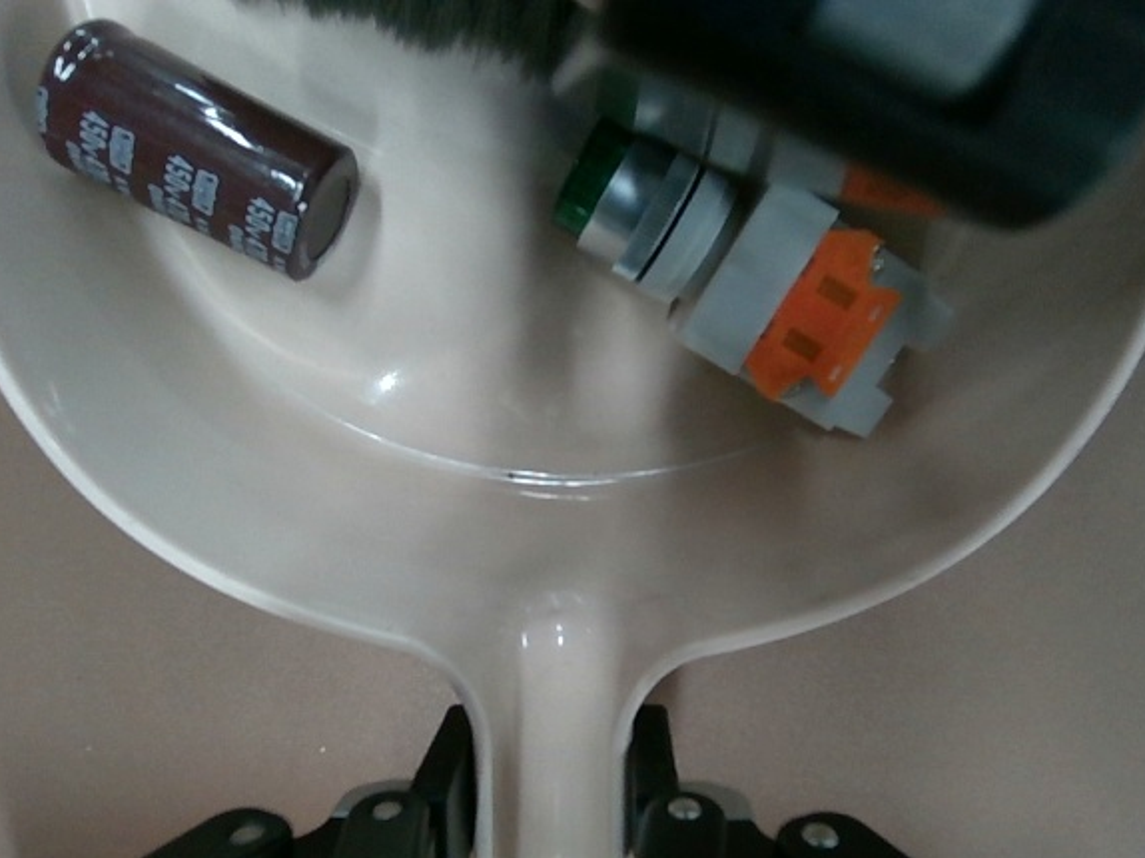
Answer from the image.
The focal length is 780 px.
Prompt: I'm curious how wide the dark brown cylindrical capacitor near (132, 118) is.
Response: 2.9 cm.

Prompt: What distance is the dark brown cylindrical capacitor near (132, 118) from the camera at?
Options: 9.1 cm | 14.7 cm
Response: 14.7 cm

